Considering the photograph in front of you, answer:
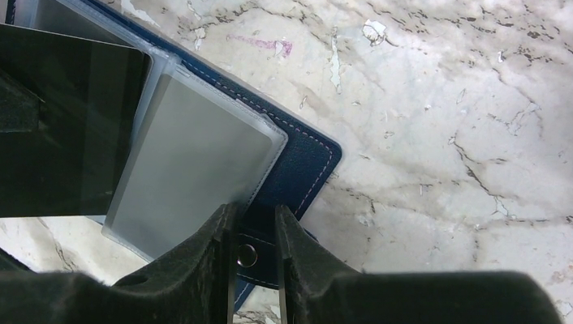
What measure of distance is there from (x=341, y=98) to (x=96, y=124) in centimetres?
9.9

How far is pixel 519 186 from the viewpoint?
13.2cm

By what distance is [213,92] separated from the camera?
0.14 meters

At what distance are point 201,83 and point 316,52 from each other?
47 millimetres

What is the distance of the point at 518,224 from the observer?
0.14 m

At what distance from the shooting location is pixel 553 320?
0.03 meters

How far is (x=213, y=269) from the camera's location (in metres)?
0.09

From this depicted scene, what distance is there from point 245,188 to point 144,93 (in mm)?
58

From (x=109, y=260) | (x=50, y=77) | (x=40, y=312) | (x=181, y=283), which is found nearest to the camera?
(x=40, y=312)

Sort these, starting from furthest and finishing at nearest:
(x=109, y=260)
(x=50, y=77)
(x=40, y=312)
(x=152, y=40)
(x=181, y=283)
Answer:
(x=109, y=260) > (x=152, y=40) > (x=50, y=77) > (x=181, y=283) > (x=40, y=312)

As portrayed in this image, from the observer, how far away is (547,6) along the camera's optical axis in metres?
0.11

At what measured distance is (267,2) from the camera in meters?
0.13

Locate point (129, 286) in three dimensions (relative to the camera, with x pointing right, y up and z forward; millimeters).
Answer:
(-31, -25, 68)

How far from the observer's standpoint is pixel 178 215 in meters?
0.16

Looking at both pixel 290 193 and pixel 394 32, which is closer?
pixel 394 32

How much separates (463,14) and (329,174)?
0.07 m

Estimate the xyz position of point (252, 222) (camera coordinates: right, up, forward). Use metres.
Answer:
(-0.015, -0.027, 0.155)

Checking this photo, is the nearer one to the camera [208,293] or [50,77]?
[208,293]

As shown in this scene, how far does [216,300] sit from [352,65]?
93mm

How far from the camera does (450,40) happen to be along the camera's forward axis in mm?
123

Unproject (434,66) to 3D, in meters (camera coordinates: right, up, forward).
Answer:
(0.052, 0.034, 0.126)

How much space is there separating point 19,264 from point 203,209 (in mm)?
150
